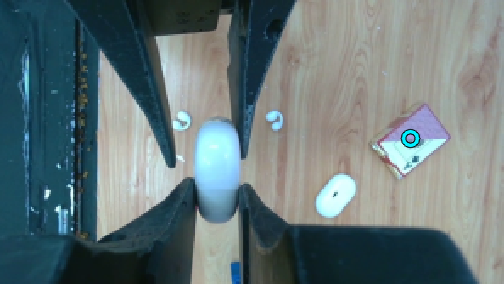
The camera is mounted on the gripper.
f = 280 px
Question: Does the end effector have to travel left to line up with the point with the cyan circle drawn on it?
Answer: no

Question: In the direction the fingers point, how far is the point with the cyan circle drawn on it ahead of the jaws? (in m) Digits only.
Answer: 0.183

